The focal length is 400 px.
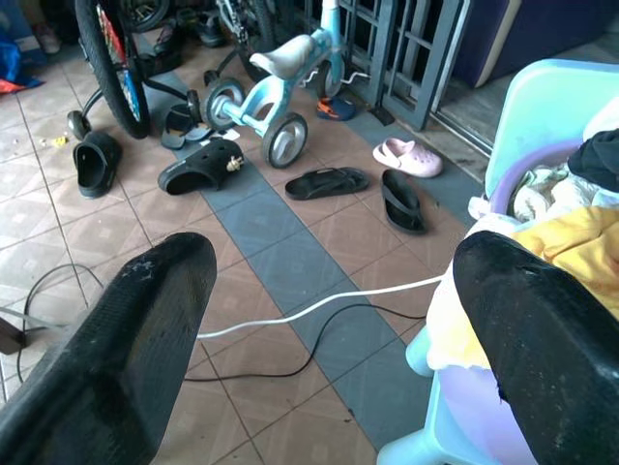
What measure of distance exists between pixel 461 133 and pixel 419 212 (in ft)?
1.41

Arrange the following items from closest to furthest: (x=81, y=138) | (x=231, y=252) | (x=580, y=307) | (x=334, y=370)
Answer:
(x=580, y=307), (x=334, y=370), (x=231, y=252), (x=81, y=138)

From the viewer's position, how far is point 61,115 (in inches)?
53.80

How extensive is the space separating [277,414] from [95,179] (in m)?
0.85

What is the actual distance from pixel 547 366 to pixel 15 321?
3.775 feet

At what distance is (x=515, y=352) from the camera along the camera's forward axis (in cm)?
7.5

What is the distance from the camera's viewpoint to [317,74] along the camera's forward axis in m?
1.39

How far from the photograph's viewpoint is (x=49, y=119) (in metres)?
1.35

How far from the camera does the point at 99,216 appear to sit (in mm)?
1115

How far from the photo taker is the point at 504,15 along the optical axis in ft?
4.27

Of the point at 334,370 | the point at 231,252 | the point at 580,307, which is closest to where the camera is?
the point at 580,307

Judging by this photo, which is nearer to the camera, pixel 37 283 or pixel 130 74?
pixel 37 283

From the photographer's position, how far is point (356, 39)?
1.42 m

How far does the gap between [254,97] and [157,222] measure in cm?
49.2

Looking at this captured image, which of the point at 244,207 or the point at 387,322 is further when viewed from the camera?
the point at 244,207

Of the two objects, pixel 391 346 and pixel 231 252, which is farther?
pixel 231 252

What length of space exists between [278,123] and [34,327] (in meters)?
0.80

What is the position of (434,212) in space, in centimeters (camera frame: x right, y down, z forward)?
(35.7, -5.8, 116.6)

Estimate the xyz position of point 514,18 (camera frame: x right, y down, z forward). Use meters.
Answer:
(0.685, -0.730, 1.344)

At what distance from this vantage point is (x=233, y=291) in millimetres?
1000

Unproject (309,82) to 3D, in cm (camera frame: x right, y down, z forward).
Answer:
(-1.4, -55.5, 146.4)

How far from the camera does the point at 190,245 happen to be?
86mm

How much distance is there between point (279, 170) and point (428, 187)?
46.9 centimetres
